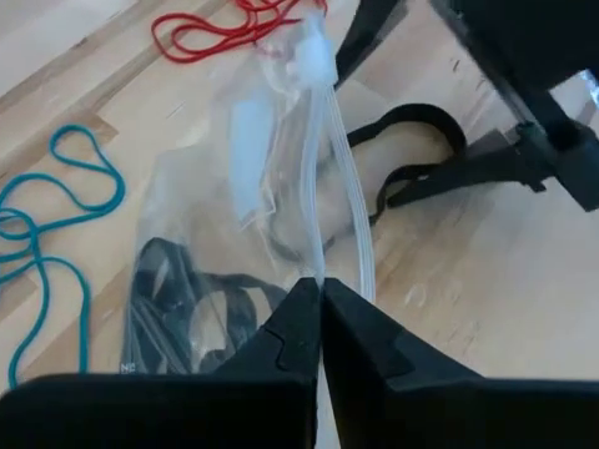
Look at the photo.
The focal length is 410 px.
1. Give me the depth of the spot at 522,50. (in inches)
Depth: 5.8 inches.
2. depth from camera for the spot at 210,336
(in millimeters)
It's 204 millimeters away.
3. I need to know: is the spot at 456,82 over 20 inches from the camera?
No.
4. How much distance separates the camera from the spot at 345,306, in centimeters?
Maybe 8.6 centimeters.
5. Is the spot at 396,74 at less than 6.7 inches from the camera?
No.
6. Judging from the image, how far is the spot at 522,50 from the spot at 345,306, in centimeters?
My estimate is 12.2 centimeters.
